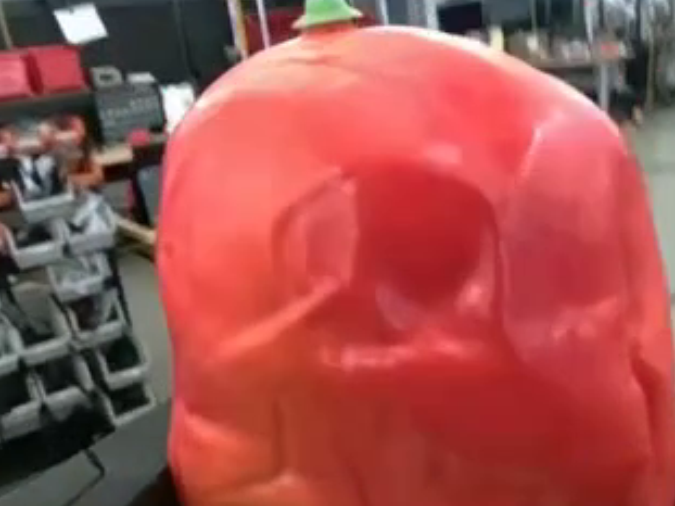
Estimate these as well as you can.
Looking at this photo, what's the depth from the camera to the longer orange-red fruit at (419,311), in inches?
About 2.8 in
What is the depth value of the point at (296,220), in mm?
About 72 mm
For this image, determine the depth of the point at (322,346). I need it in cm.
About 7.0 cm
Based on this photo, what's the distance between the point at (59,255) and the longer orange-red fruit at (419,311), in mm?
About 2265 mm
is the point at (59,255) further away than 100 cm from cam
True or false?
True
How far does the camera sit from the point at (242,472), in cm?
About 7.1 cm
